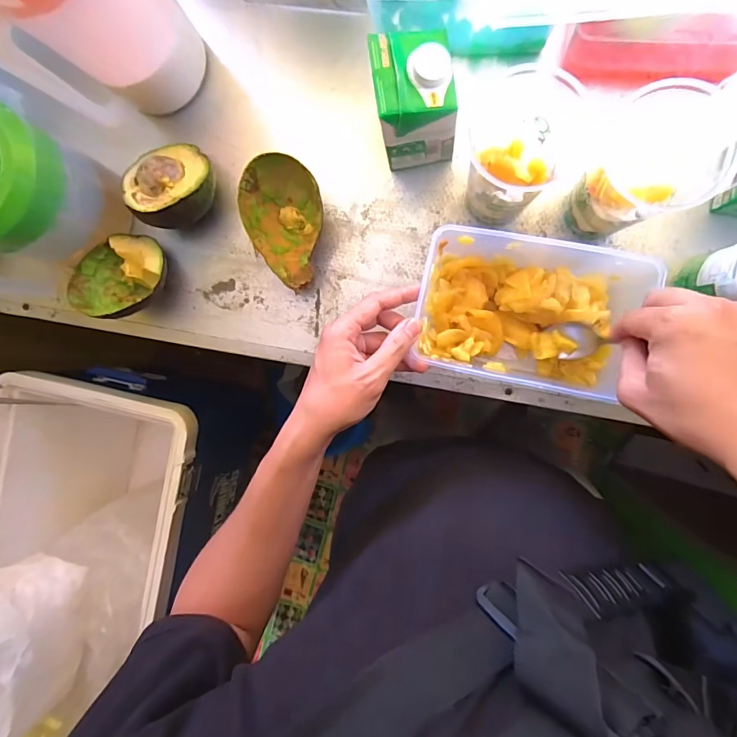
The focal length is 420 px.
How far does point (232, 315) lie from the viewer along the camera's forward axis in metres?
0.50

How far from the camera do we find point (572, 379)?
43.5 cm

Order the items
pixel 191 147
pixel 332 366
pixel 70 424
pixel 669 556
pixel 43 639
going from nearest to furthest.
pixel 332 366 → pixel 191 147 → pixel 43 639 → pixel 70 424 → pixel 669 556

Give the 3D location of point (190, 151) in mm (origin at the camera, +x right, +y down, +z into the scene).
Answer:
(-200, -245, 464)

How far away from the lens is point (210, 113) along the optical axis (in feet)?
1.61

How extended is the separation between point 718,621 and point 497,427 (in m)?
0.89

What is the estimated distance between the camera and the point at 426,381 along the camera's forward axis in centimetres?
47.4

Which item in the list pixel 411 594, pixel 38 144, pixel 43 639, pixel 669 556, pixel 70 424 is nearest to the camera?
pixel 411 594

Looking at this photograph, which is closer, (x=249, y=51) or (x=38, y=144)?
(x=38, y=144)

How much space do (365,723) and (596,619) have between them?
0.18m

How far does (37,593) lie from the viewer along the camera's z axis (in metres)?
0.56

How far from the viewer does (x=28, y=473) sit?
0.71 meters

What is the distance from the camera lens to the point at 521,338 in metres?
0.44

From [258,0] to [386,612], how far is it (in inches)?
25.08

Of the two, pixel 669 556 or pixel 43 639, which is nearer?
pixel 43 639

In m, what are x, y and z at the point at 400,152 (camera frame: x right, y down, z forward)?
(0.033, -0.223, 0.421)

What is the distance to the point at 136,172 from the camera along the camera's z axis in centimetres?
44.8

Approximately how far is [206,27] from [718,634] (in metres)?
0.82

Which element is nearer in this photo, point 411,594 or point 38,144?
point 411,594

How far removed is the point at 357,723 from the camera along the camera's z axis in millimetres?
195

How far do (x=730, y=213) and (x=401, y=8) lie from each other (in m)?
0.41

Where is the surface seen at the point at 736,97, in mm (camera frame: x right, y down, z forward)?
(373, -274, 404)

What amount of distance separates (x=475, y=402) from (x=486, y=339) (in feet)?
2.78
